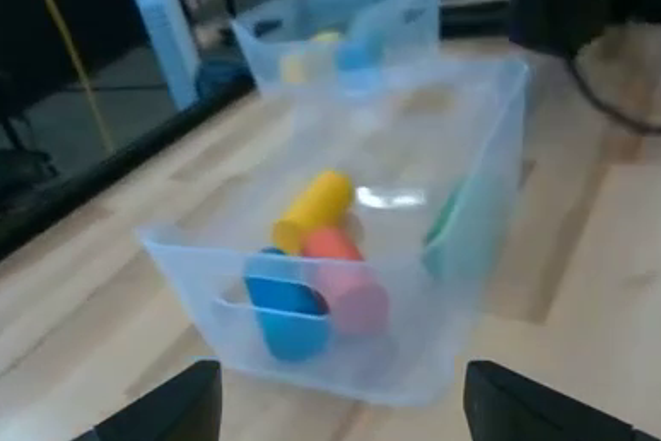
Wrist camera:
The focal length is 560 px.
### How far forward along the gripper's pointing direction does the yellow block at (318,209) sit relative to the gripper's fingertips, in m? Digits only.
0.232

